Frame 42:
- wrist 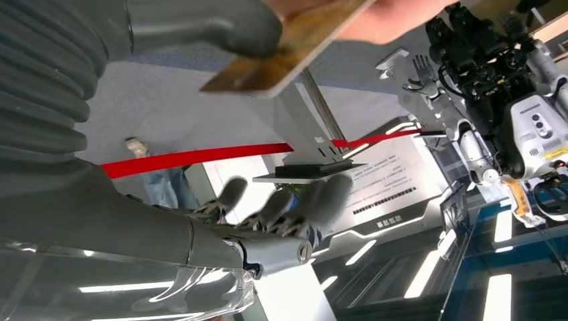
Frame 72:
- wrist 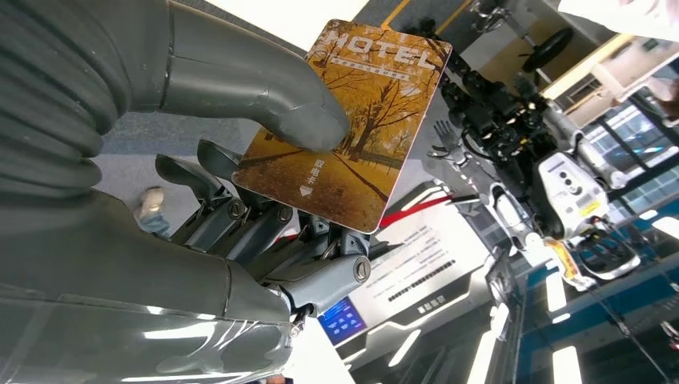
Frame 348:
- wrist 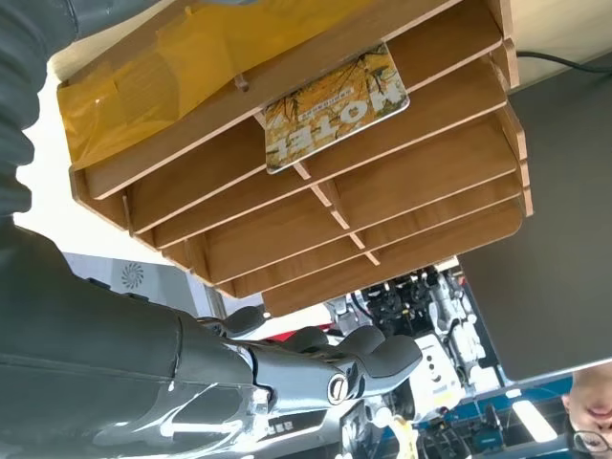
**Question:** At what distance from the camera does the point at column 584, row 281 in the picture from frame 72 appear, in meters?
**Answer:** I'd say 1.77 m.

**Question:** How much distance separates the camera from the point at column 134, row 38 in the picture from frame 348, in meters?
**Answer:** I'd say 0.20 m.

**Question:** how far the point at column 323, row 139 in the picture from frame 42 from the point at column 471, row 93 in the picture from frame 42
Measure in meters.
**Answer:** 1.01 m

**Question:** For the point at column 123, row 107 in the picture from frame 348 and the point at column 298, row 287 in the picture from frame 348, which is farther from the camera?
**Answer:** The more distant is the point at column 298, row 287 in the picture from frame 348.

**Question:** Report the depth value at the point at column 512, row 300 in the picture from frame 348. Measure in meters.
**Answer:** I'd say 0.29 m.

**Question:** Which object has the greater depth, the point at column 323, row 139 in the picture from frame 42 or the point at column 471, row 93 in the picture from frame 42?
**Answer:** I think the point at column 471, row 93 in the picture from frame 42.

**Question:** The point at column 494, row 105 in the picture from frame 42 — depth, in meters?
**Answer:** It's about 1.62 m away.

